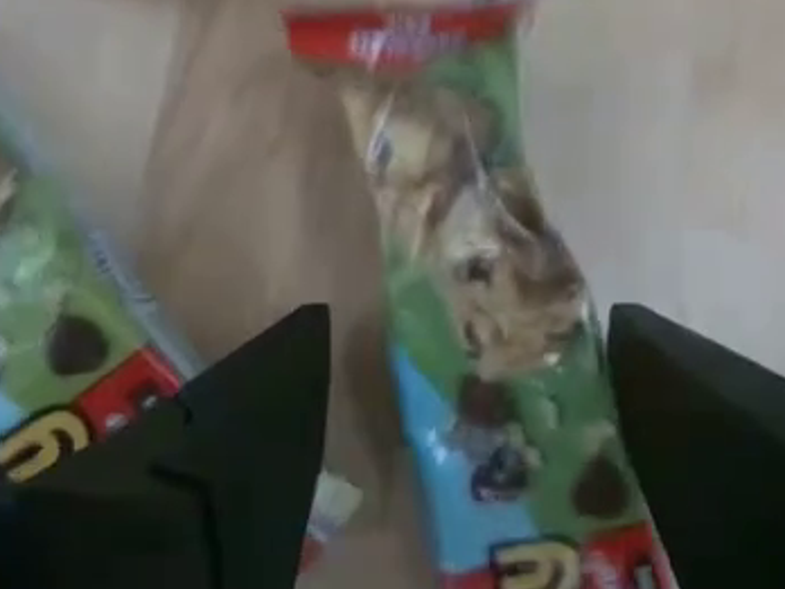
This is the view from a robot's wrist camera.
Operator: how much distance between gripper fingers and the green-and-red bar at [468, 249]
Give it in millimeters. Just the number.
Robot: 16
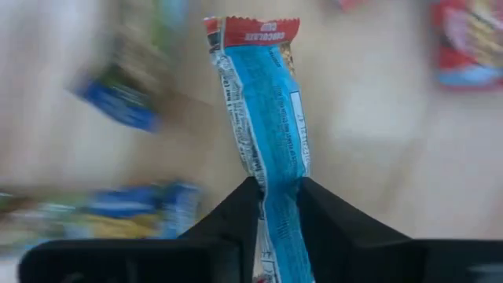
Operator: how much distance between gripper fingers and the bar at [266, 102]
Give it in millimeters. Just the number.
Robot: 37
